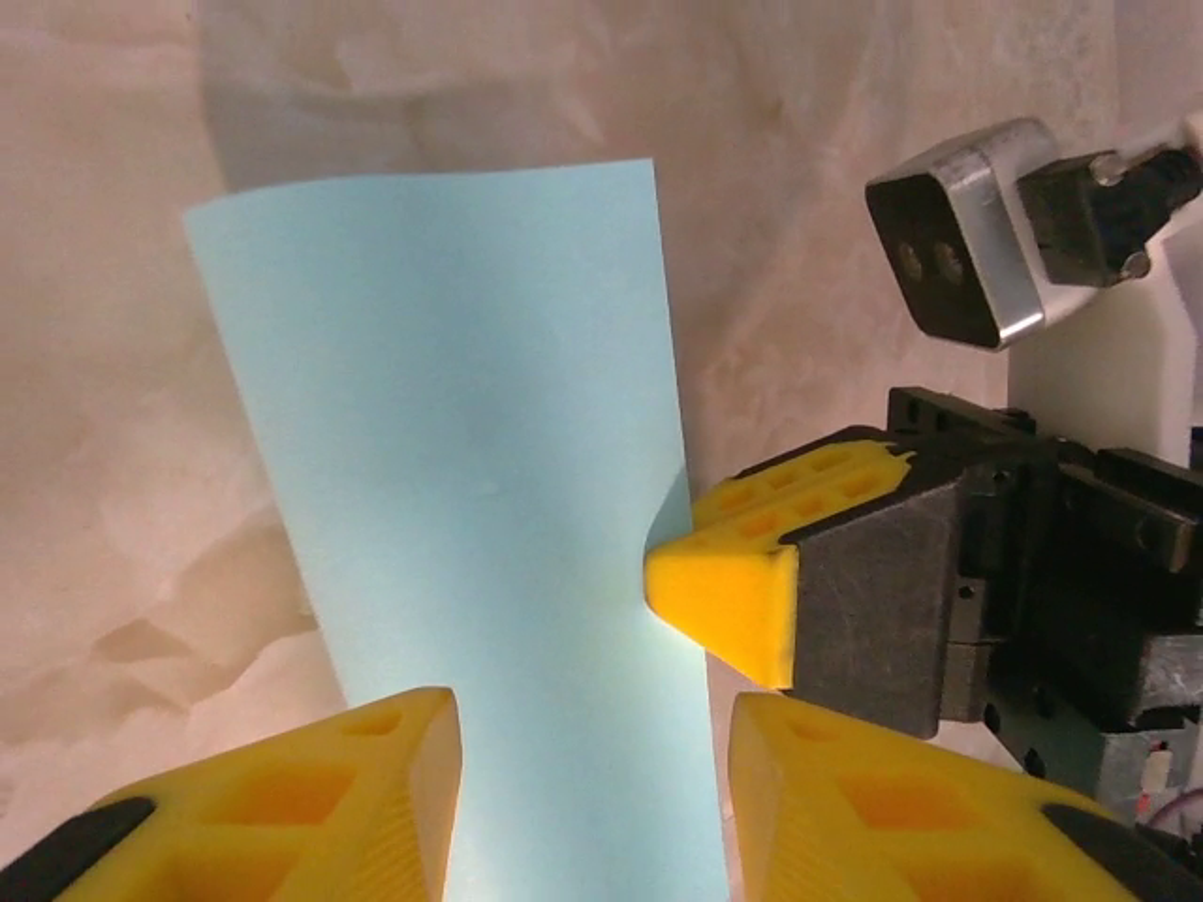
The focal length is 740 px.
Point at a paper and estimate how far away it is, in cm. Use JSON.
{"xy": [448, 342], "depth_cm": 15.7}
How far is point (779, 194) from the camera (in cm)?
24.7
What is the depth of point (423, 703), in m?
0.09
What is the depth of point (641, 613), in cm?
17.9
